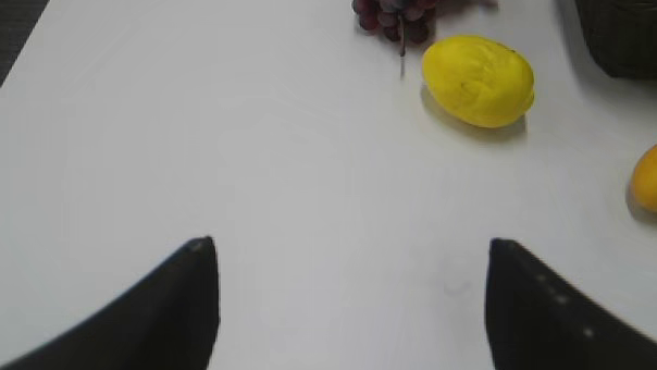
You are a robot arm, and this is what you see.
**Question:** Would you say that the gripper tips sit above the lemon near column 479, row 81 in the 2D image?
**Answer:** No

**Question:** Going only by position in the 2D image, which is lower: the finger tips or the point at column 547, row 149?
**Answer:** The finger tips

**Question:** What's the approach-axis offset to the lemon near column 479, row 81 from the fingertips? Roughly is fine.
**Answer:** 27 cm

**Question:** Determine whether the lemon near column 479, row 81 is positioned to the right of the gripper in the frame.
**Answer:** Yes

